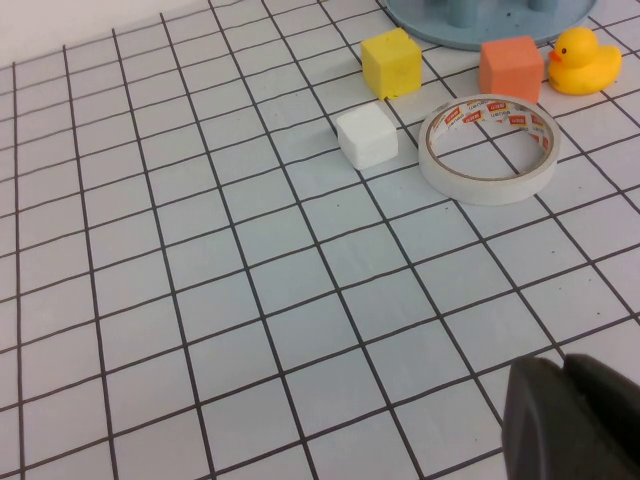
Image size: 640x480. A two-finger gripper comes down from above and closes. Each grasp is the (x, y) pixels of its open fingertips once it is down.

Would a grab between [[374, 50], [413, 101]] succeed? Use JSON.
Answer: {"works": true}

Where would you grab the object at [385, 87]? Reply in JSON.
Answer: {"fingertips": [[357, 86], [423, 64]]}

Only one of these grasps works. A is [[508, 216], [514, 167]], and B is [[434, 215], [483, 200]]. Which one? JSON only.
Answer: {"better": "A", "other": "finger_hits_object"}

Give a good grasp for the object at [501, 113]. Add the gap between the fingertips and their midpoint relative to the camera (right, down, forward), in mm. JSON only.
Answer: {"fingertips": [[524, 156], [574, 160]], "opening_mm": 32, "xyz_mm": [152, -58, 411]}

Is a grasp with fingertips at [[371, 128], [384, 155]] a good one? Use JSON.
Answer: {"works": false, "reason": "too_narrow"}

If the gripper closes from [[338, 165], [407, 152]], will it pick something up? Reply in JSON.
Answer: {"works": true}

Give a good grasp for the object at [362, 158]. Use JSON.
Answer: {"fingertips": [[331, 159], [400, 132]]}

